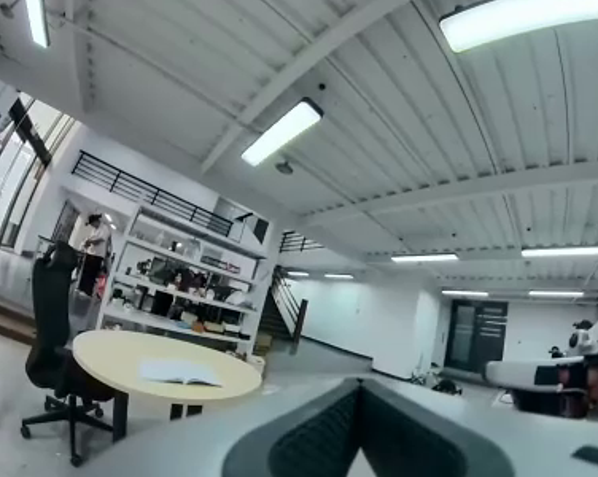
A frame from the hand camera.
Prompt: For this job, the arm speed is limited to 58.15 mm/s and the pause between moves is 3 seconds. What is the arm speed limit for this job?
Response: The arm speed limit is 58.15 mm/s.

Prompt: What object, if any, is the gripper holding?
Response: The gripper doesn't appear to be holding any object.

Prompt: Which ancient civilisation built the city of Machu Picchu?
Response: Machu Picchu was built by the Inca civilisation in the 15th century.

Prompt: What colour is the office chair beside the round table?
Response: Black

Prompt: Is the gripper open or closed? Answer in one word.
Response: Closed

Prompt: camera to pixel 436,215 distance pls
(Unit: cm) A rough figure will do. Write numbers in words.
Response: Three hundred three centimetres.

